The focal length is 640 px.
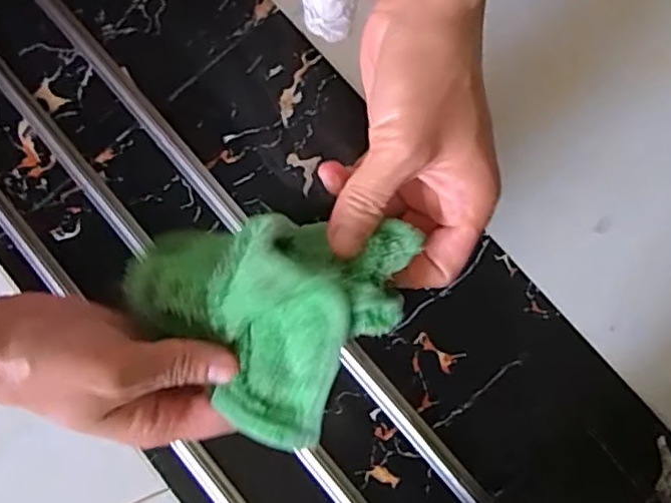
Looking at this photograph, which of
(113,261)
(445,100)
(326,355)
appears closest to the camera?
(445,100)

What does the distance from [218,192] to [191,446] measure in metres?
0.157

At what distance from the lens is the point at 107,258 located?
1.314ft

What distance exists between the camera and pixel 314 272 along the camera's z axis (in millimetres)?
252

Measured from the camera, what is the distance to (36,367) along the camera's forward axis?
0.254 meters

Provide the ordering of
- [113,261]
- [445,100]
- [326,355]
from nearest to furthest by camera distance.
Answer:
[445,100]
[326,355]
[113,261]

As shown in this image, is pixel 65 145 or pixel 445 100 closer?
pixel 445 100

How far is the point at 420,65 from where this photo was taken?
244 mm

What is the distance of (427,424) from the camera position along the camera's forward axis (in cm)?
38.1

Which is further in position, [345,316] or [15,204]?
[15,204]

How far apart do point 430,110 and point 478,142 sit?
0.026 m

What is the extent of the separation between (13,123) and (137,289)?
0.193m

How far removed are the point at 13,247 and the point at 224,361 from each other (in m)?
0.201

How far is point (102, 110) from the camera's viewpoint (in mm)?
418

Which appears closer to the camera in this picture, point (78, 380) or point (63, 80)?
point (78, 380)

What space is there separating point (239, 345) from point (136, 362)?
0.047 meters

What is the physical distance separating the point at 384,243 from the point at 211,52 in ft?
0.748

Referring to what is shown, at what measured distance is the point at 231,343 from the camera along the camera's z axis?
296 millimetres

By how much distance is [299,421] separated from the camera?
0.927 feet

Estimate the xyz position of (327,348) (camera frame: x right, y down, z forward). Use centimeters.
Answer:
(-0.3, 4.1, 26.9)

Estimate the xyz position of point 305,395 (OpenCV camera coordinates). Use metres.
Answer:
(-0.013, 0.063, 0.278)

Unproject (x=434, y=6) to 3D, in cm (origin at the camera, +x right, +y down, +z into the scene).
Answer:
(3.8, -9.4, 24.5)

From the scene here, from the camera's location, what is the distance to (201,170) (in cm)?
40.8
